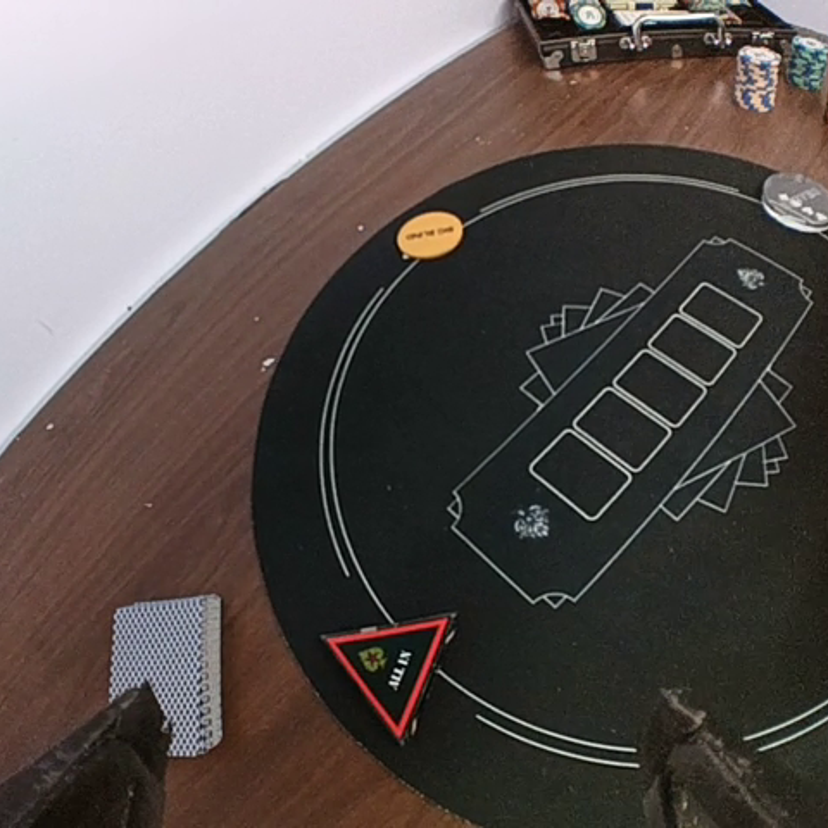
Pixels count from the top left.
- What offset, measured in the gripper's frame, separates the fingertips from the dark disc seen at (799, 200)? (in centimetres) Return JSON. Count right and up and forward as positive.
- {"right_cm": 29.6, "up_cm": 10.4, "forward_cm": 31.9}
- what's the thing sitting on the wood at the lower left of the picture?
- it's a deck of cards with a grey and white patterned back.
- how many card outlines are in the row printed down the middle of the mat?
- five card outlines
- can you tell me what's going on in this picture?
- a robot's gripper is over a wooden table set up for poker, with a round black mat, a deck of cards, some markers, and chips near a case at the back.
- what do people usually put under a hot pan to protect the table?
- a trivet
